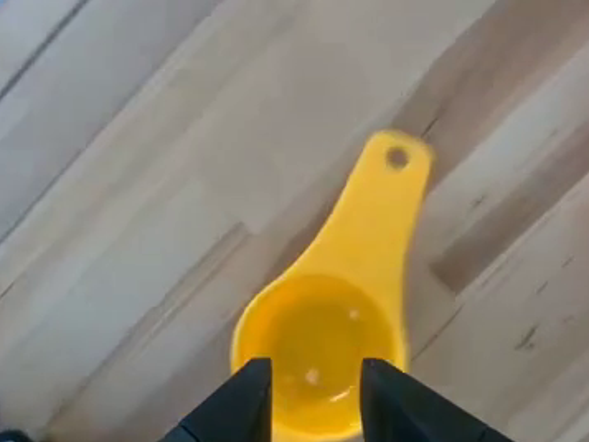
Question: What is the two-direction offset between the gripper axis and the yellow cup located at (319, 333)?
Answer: Right: 11 millimetres, down: 50 millimetres.

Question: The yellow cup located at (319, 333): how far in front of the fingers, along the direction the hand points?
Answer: About 134 millimetres.

